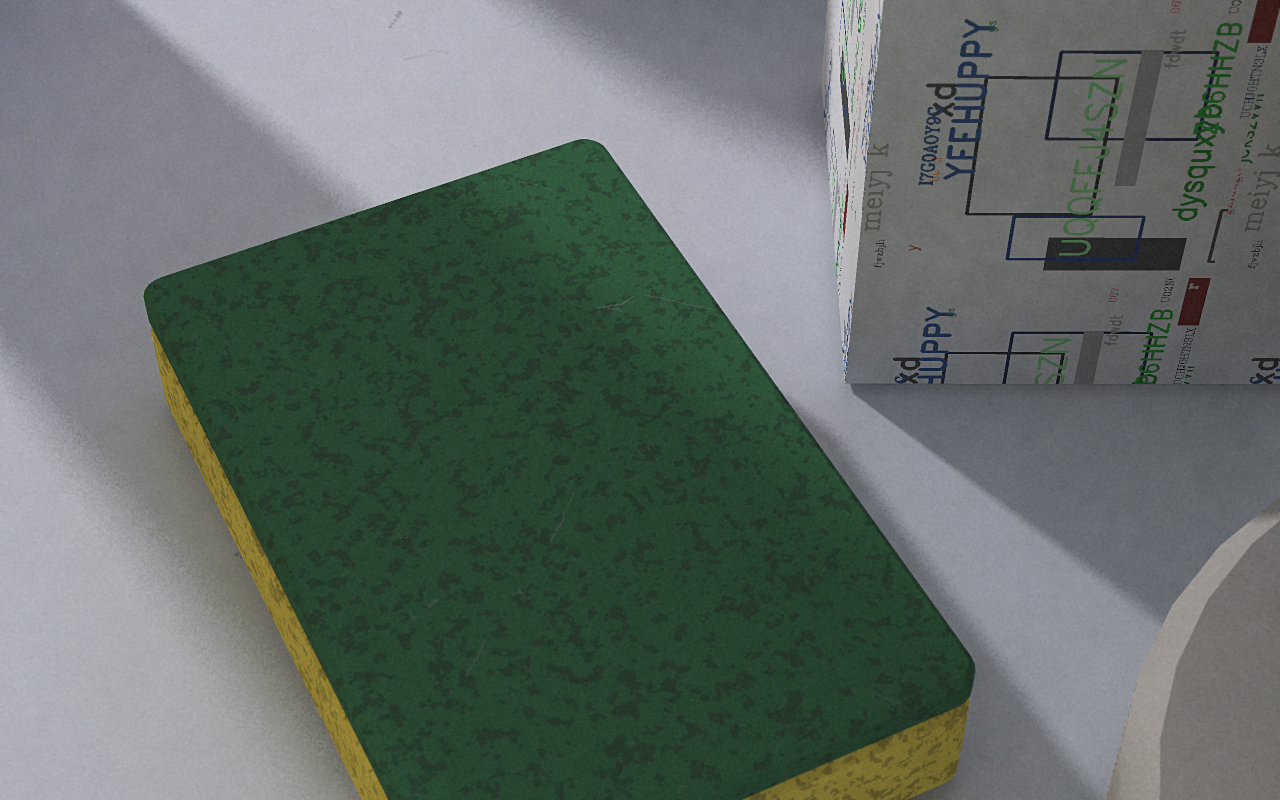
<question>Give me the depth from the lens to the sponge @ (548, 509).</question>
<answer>It's 0.32 m away.</answer>
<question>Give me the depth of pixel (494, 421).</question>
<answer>It's 0.33 m away.</answer>
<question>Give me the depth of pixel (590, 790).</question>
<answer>It's 0.29 m away.</answer>
